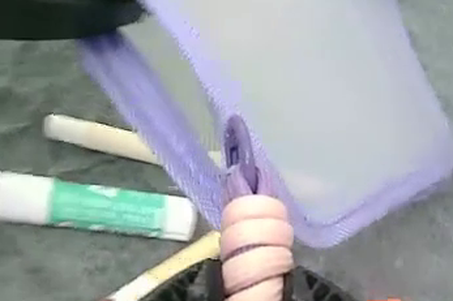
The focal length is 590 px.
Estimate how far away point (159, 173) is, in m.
0.285
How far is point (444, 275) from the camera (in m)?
0.333
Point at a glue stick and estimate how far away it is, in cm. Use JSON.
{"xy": [24, 198], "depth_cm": 24.0}
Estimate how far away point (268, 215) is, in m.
0.143
